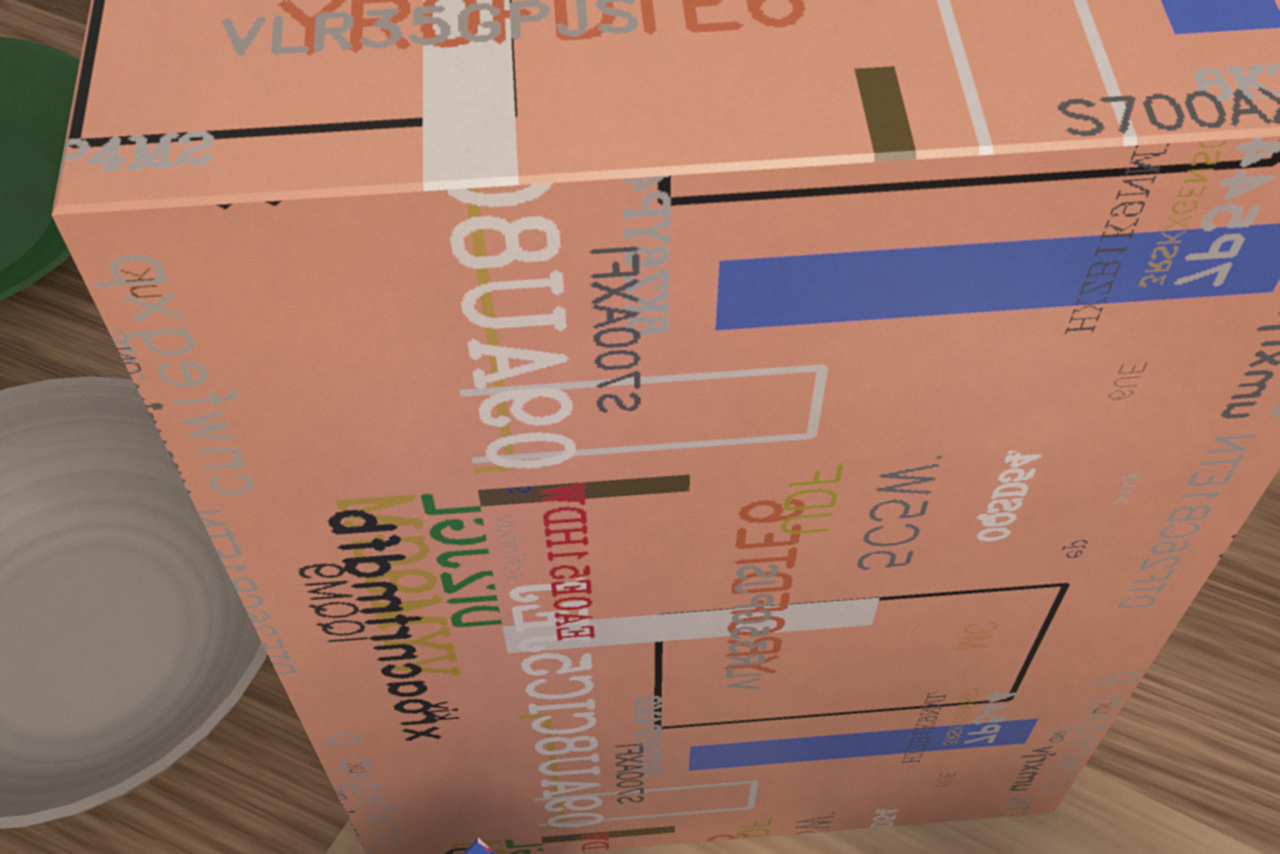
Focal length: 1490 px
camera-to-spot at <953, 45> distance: 8.1 in.
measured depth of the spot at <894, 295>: 8.6 in.
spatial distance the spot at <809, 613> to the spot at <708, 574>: 1.1 in.
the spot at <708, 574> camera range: 11.2 in.
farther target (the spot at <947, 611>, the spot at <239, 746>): The spot at <239, 746>.
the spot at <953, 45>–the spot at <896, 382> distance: 2.2 in.
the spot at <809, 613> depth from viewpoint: 11.9 in.
